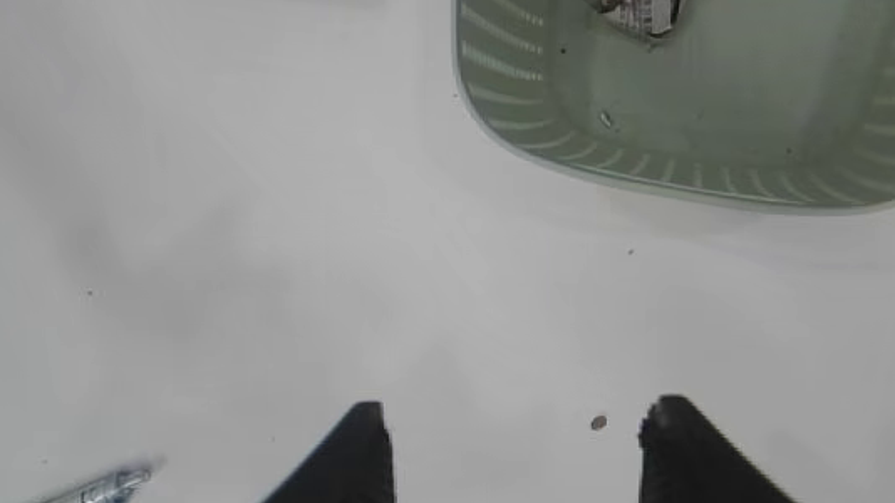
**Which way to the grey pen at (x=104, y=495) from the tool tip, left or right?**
left

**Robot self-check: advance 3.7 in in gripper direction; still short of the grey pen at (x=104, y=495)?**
yep

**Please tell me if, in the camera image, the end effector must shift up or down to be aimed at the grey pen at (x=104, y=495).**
down

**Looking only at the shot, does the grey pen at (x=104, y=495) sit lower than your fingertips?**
yep

